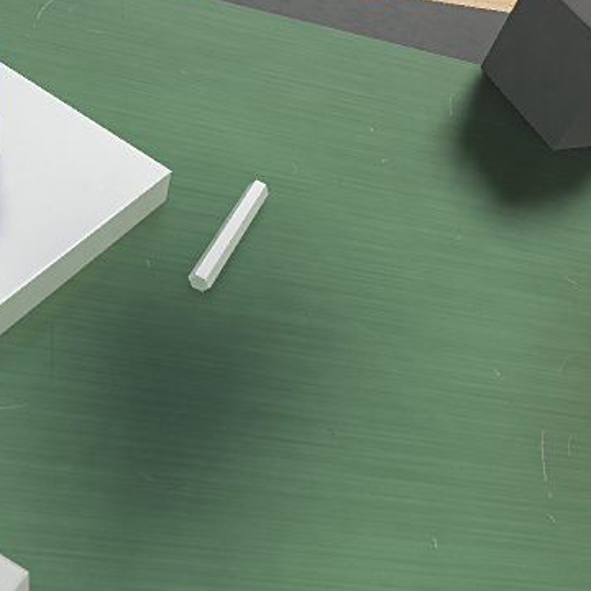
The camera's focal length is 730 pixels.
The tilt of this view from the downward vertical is 44°.
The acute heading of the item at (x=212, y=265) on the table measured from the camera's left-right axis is 70°.
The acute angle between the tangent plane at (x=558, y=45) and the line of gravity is 0°.
